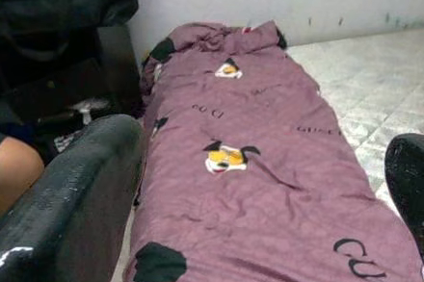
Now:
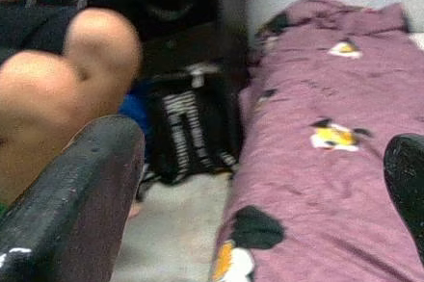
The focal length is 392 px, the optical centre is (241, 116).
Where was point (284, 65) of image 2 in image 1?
[173, 92]
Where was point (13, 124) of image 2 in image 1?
out of view
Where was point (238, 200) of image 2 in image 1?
[139, 239]
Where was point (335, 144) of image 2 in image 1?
[227, 165]
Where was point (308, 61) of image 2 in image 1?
[196, 85]
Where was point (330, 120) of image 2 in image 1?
[220, 142]
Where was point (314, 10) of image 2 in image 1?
[197, 34]
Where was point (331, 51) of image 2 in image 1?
[215, 73]
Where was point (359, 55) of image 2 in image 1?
[242, 74]
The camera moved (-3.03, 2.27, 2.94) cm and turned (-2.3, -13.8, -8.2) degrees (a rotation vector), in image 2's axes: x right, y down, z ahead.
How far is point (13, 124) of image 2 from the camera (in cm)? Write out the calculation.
In image 1: out of view, so can't triangulate
Depth ≈ 55.7 cm
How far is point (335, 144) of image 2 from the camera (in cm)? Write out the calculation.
In image 1: (227, 165)
Lens distortion: small
Without the rotation = (227, 165) rotated by (2.3, 13.8, 8.2) degrees = (316, 154)
Parallax in x = 316 - 335 = -19 px
Pixels from centre = 316 - 241 = 75 px
Depth = (focal length * move right - pixels from centre * move ahead) / parallax = (392 * (-3.03) - 75 * 2.94) / (-19) = (-1187.76 - 220.5) / (-19) = -1408.26 / (-19) = 74.1 cm
